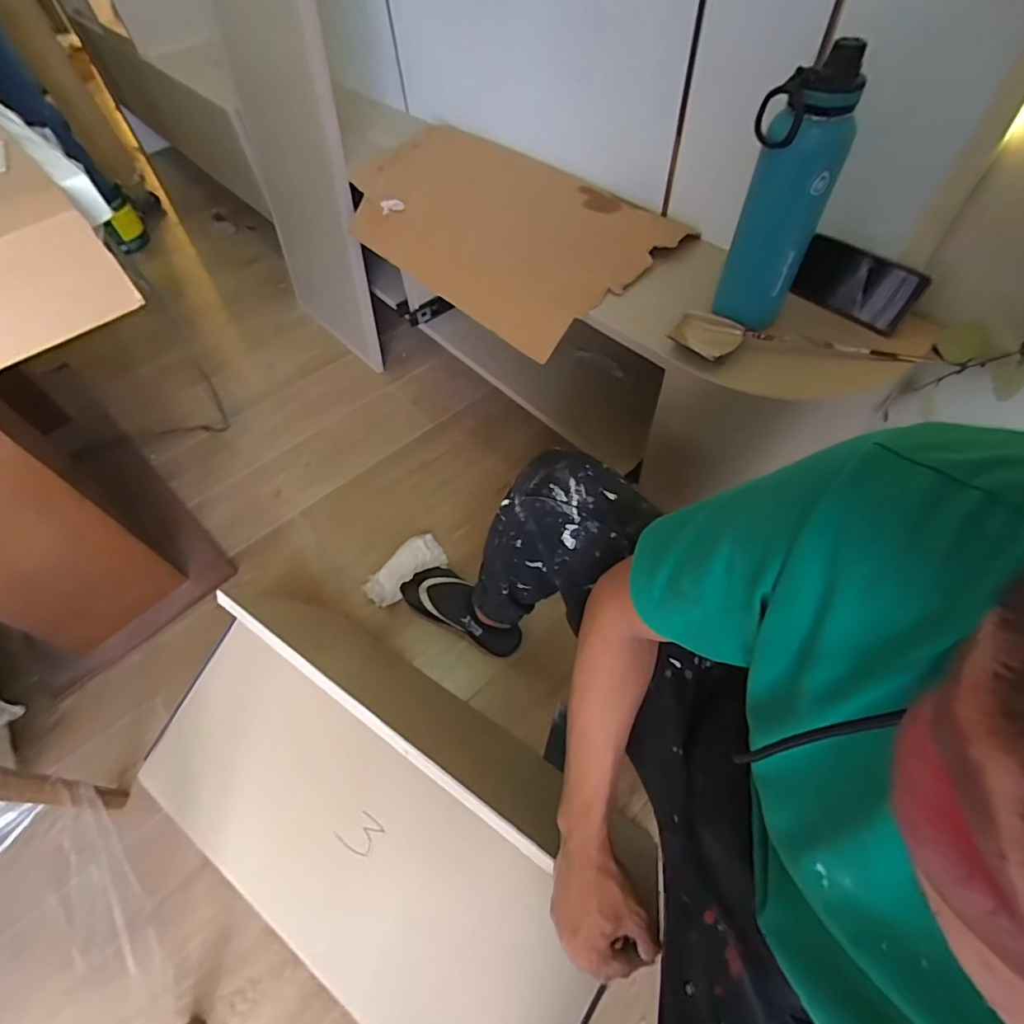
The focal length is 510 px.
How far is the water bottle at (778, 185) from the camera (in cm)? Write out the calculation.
Edges: (843, 37), (746, 328)
Actual span ≈ 38.1 cm
Apparent span = √((843 - 746)² + (328 - 37)²) = 307 px
Depth = focal length × actual span / apparent span = 510 × 38.1 / 307 = 63.3 cm
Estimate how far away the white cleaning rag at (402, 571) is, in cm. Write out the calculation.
Edges: (367, 597), (440, 544)
Actual span ≈ 18.9 cm
Apparent span = √((440 - 367)² + (597 - 544)²) = 90 px
Depth = focal length × actual span / apparent span = 510 × 18.9 / 90 = 107.1 cm
